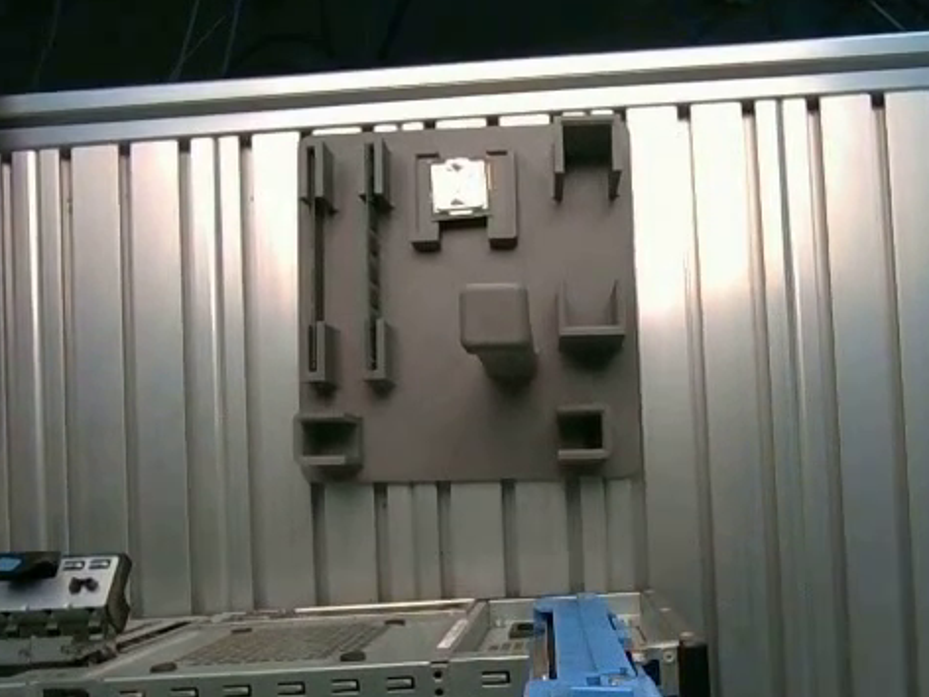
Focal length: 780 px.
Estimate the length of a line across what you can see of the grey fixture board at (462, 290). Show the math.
Physical span ≈ 21.5 cm
Endpoints: (458, 130), (468, 478)
Span in the image = √((468 - 458)² + (478 - 130)²) = 348 px
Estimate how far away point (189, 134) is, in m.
0.496
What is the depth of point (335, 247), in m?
0.482
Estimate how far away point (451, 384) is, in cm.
47.7
